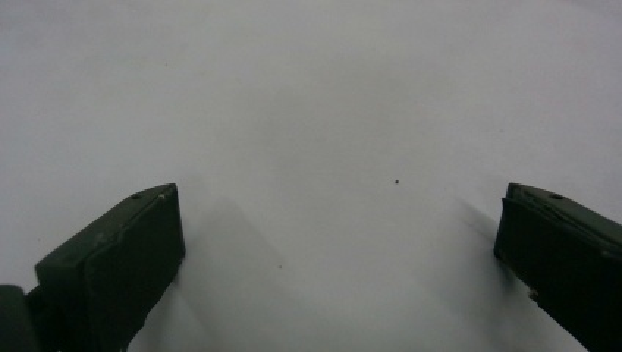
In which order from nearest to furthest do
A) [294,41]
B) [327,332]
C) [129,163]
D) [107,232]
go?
1. [107,232]
2. [327,332]
3. [129,163]
4. [294,41]

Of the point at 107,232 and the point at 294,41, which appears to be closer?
the point at 107,232

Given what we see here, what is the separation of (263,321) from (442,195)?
6.7 centimetres

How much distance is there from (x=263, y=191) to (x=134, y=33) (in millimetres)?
96

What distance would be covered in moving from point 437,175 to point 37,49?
16.8 cm

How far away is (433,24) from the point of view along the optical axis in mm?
137

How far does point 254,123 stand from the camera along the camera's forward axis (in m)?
0.116

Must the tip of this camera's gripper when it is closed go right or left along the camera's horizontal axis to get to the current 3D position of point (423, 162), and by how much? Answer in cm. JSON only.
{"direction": "right", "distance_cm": 3.0}

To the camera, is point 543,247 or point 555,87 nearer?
point 543,247

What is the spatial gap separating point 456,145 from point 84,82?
0.143 m

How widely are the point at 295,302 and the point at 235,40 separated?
106 mm

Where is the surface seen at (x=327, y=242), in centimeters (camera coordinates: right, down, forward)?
(0.5, 2.0, 9.7)

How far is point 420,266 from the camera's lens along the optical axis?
0.308ft

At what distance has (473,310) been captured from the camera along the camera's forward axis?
89 mm

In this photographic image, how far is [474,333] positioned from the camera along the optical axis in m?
0.086

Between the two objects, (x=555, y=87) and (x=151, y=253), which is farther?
(x=555, y=87)

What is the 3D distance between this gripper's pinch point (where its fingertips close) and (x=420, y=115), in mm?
43

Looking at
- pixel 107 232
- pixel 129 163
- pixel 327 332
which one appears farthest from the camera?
pixel 129 163

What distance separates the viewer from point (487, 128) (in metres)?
0.114

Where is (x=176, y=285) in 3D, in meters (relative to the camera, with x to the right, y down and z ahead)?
(-0.039, 0.032, 0.092)

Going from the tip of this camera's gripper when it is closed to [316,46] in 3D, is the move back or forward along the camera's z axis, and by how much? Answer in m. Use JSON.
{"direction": "forward", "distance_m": 0.020}

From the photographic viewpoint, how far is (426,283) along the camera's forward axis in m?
0.092

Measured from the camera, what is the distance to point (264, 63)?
0.420 feet

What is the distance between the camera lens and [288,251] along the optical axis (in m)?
0.096

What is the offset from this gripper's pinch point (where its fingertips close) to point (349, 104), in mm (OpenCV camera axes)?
(6, -33, 7)

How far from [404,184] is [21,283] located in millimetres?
111

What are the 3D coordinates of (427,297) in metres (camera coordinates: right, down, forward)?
(0.033, 0.035, 0.090)
